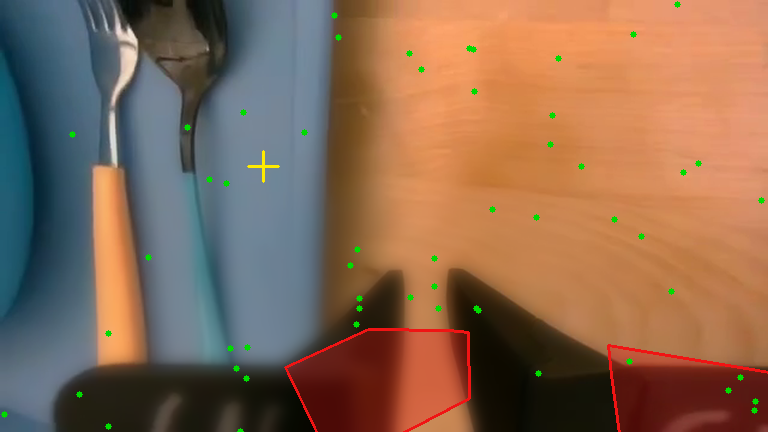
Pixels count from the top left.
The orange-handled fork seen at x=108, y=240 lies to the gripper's left.
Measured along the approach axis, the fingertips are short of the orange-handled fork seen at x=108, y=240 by 1.7 inches.
